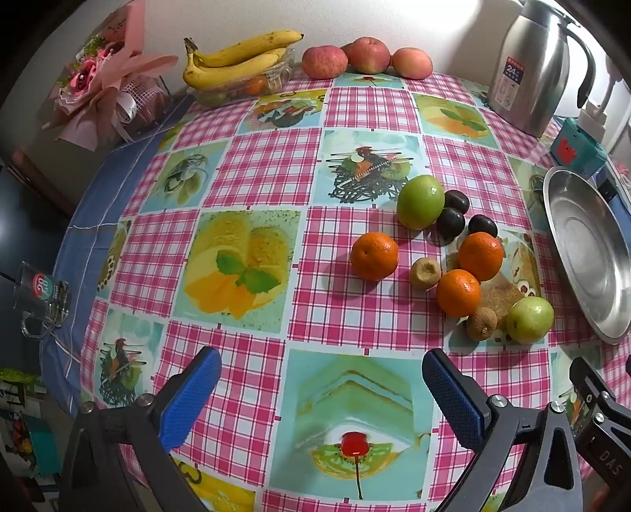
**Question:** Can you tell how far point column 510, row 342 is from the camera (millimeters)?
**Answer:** 155

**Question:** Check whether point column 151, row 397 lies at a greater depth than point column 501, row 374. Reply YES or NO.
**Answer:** NO

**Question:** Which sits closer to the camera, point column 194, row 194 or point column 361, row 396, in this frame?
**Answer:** point column 361, row 396

